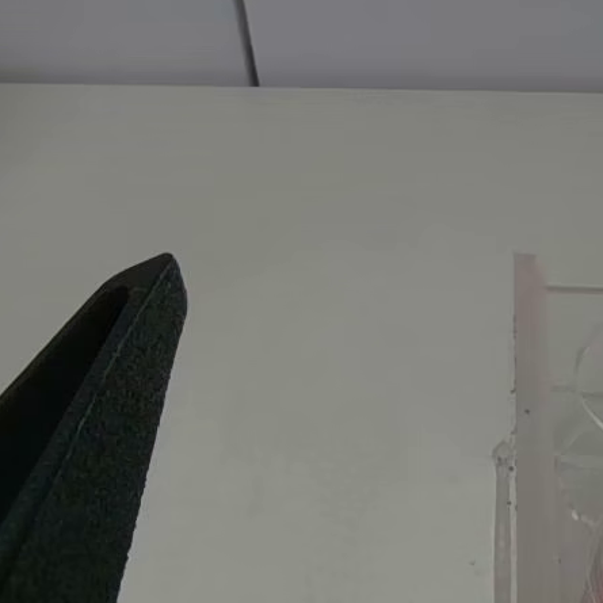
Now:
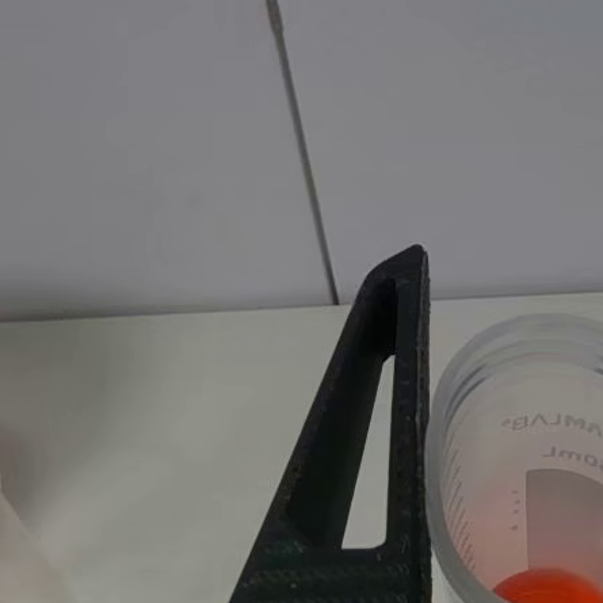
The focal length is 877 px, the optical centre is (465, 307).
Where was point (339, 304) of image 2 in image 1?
[257, 85]
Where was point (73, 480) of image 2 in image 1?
out of view
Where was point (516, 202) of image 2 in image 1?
out of view
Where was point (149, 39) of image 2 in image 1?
out of view
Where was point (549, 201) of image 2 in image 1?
out of view
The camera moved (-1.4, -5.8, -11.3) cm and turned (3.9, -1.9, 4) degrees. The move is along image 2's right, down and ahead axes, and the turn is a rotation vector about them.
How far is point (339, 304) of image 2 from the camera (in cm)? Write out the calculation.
In image 1: (257, 85)
Lens distortion: small
Corrected for the turn = (257, 85) rotated by (-3.9, 1.9, -4) degrees = (278, 163)
Disparity in y = 163 - 304 = -141 px
Pixels from centre = 163 - 307 = -144 px
Depth = (focal length · move down - pixels from centre · move ahead) / disparity = (877 · (-5.8) - (-144) · (-11.3)) / (-141) = (-5086.6 - 1627.2) / (-141) = -6713.8 / (-141) = 47.6 cm
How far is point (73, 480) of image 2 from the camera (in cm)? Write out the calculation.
In image 1: out of view, so can't triangulate
Estimated depth ≈ 39.5 cm
